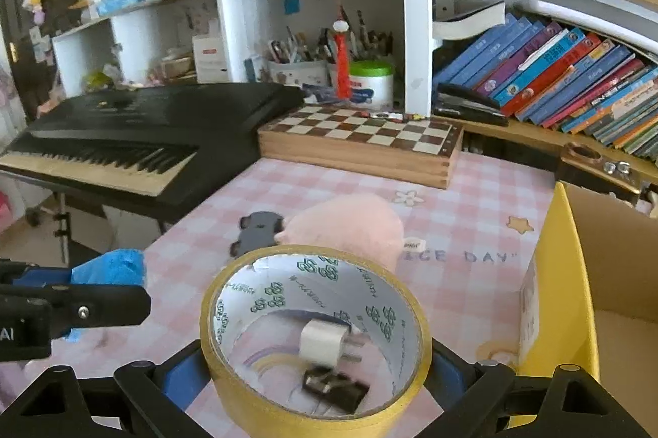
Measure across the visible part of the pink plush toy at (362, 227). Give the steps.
Actual size ≈ 9.1 cm
Opposite edges: (300, 212), (403, 238)
Size in pixels = √((403 − 300)² + (238 − 212)²) = 106 px
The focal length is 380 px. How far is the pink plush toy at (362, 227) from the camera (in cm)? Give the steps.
Distance = focal length × actual size ÷ size in pixels = 380 × 9.1 ÷ 106 = 32.6 cm
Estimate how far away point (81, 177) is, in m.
0.58
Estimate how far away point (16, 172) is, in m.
0.72
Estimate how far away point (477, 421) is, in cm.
6.3
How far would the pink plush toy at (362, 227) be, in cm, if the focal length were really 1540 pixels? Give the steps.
Distance = focal length × actual size ÷ size in pixels = 1540 × 9.1 ÷ 106 = 132.2 cm
